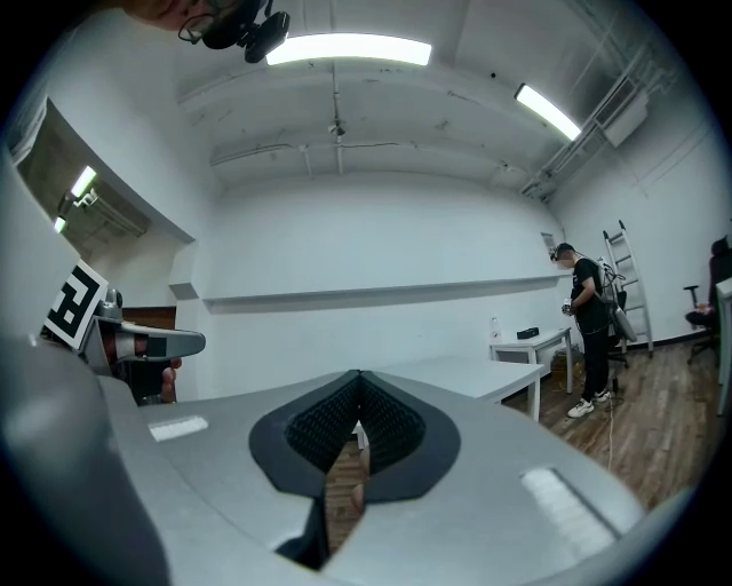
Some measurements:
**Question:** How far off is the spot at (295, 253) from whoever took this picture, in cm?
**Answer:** about 162.9 cm

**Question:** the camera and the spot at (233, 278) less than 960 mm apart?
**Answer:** no

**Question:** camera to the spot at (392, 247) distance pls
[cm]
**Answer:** about 168.9 cm

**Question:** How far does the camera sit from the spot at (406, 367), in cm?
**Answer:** about 127.5 cm

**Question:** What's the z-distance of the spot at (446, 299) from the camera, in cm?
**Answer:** about 165.7 cm

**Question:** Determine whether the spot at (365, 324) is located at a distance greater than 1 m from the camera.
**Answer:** yes

